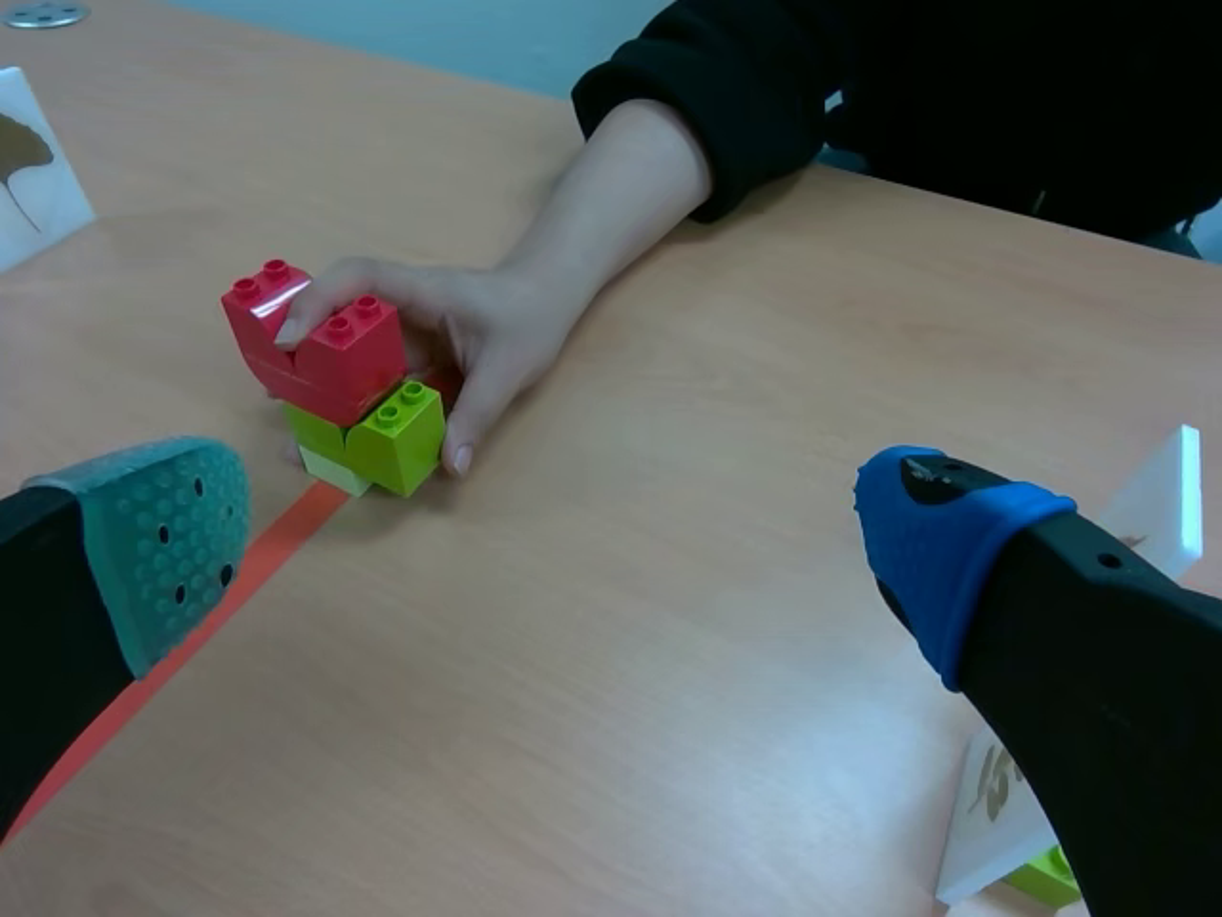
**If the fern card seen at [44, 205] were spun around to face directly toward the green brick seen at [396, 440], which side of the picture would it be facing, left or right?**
right

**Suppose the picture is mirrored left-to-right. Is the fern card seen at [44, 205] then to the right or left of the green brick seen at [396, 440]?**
right

